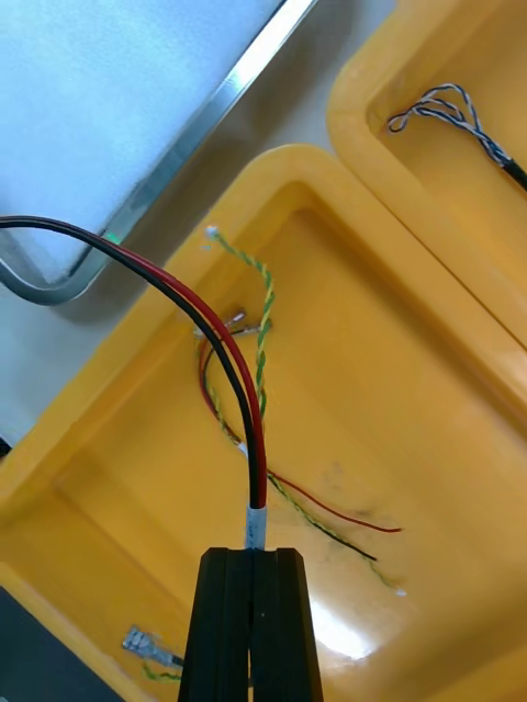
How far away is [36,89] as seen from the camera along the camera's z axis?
24.5 cm

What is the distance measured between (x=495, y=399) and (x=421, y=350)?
0.051 m

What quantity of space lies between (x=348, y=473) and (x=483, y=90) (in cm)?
22.1

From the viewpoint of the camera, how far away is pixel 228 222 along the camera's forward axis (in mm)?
185

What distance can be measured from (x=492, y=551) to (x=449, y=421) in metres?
0.092

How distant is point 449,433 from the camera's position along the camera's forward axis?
255 mm

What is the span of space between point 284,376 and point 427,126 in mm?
155

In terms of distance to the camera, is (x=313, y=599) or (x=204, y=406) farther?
(x=313, y=599)

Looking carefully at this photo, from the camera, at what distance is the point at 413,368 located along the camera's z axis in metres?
0.249

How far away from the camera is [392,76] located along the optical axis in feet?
0.529

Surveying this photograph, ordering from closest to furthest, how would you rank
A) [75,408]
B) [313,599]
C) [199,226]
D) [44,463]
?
[199,226] < [75,408] < [44,463] < [313,599]

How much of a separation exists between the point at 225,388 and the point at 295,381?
4.4 cm

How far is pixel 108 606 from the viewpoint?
0.283 m

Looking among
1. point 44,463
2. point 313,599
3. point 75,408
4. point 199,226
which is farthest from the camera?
point 313,599

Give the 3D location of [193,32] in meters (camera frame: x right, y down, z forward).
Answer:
(-0.032, -0.167, 0.224)

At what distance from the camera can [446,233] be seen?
17.2 centimetres

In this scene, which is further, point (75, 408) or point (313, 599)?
point (313, 599)

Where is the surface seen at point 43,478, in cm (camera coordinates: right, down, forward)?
(-14.3, 8.7, 29.1)

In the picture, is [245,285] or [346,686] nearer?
[245,285]

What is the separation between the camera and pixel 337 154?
171 mm

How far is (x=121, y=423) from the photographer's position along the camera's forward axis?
292 millimetres

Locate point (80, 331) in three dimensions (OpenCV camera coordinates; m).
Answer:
(-0.115, -0.013, 0.287)

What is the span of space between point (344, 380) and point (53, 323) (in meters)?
0.194
